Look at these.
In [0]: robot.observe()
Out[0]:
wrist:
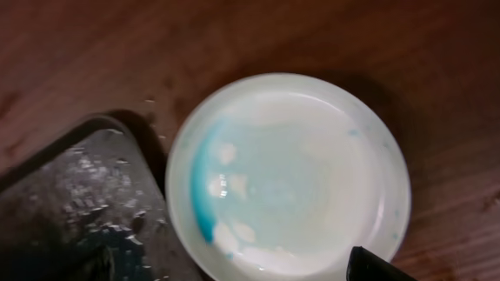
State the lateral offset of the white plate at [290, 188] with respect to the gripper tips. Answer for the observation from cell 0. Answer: 0.050 m right
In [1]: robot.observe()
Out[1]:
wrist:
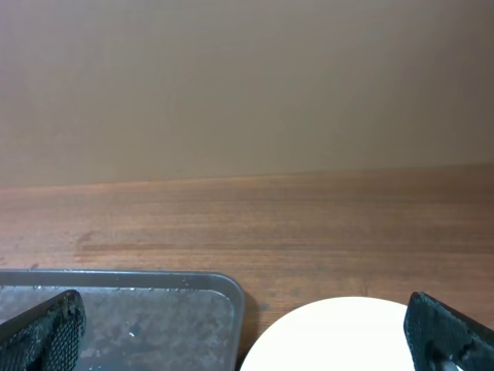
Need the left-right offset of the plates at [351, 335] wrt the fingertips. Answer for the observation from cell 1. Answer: 0.089 m right
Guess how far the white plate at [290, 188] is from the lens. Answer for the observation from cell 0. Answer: 0.241 m
